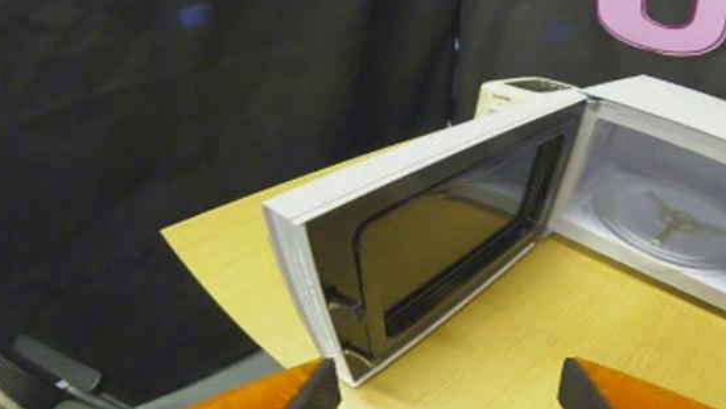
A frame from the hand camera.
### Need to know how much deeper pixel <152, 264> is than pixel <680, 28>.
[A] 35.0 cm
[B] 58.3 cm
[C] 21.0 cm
[C]

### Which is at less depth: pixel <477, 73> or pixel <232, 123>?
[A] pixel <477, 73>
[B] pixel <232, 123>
[B]

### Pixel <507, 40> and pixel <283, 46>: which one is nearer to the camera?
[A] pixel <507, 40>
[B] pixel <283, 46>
[B]

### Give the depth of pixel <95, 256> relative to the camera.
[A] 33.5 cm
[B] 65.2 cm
[B]

